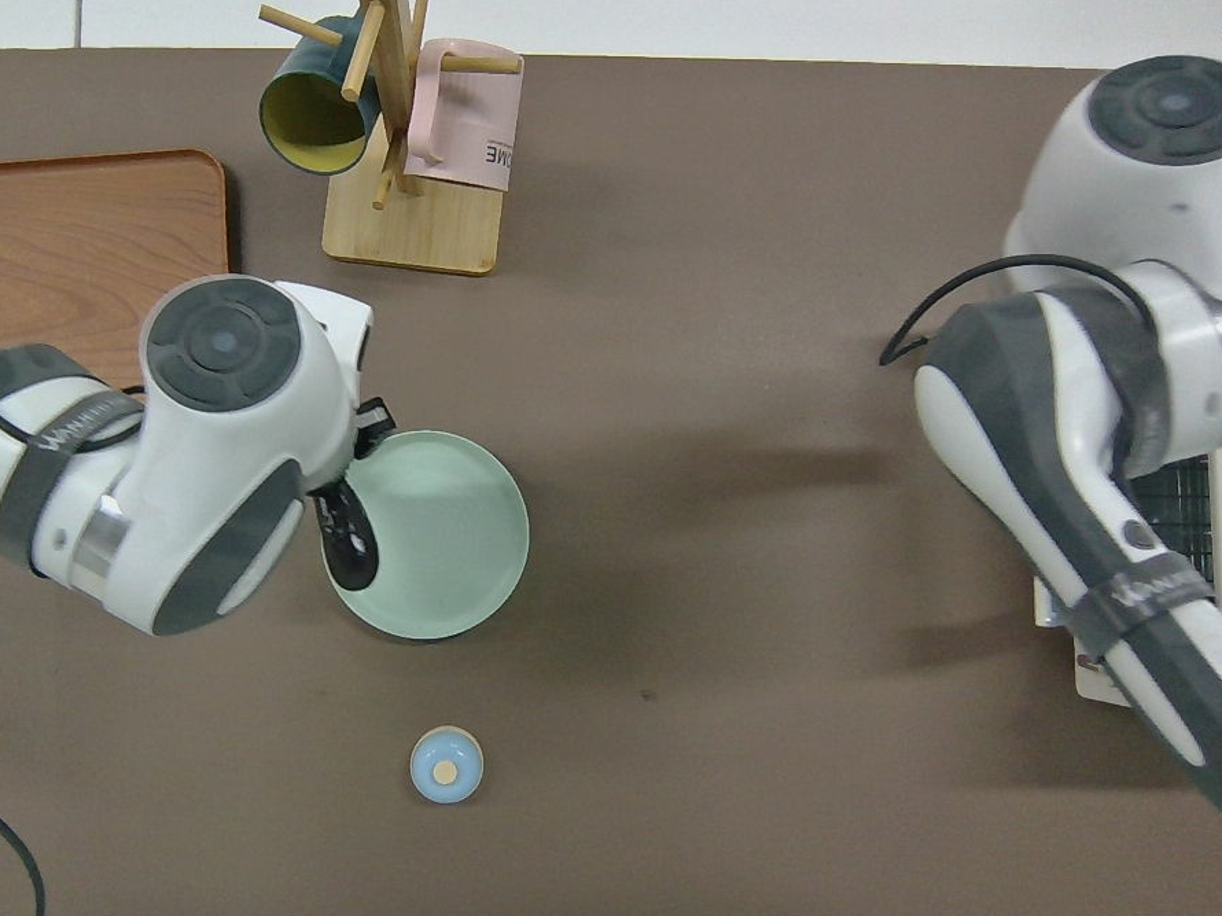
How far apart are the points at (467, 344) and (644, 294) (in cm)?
17.3
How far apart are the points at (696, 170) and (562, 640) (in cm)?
45.7
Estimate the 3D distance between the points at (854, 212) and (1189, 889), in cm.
67.2
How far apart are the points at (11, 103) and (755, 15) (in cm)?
70.9
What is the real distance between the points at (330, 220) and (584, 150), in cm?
24.8
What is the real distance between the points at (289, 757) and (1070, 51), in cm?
98.3
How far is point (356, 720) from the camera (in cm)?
83.9
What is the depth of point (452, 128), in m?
0.68
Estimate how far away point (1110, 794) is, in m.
0.83
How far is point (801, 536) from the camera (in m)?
0.85
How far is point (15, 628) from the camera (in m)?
0.84
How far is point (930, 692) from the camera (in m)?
0.84
